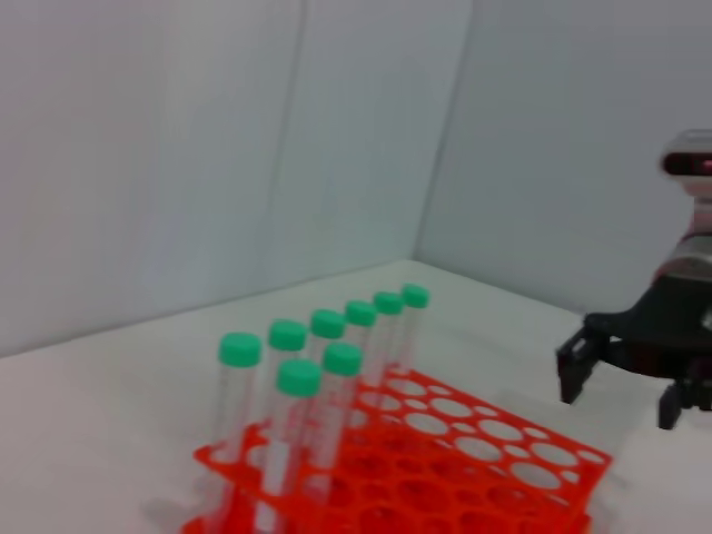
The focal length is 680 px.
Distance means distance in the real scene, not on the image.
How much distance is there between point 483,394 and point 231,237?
0.290 m

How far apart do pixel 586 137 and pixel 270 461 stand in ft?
2.395

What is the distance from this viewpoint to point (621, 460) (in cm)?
54.7

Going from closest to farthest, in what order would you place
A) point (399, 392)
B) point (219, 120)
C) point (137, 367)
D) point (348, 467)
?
point (348, 467) < point (399, 392) < point (137, 367) < point (219, 120)

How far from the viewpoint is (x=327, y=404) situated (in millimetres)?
352

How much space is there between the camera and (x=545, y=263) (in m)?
0.956

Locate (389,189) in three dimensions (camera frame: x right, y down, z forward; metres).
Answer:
(0.056, -0.109, 0.920)

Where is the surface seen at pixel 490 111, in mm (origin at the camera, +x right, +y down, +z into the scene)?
(200, -224, 963)

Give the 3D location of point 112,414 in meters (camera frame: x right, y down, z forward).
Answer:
(-0.160, 0.099, 0.465)

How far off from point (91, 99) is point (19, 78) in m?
0.058

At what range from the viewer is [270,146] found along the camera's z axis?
27.02 inches

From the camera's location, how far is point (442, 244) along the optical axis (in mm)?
1025

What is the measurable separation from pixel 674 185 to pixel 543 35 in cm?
26.2

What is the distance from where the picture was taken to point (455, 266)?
102.1 centimetres

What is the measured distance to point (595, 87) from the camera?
893 millimetres

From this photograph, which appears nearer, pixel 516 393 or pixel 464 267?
pixel 516 393

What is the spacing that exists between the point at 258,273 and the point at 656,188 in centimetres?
52.2

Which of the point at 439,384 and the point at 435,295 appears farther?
the point at 435,295

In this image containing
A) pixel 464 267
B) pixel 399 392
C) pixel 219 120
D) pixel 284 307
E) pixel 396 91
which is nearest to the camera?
pixel 399 392

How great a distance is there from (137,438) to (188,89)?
29.2 centimetres

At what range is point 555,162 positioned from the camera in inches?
36.61

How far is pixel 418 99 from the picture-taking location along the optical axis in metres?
0.902

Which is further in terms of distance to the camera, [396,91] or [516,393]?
[396,91]
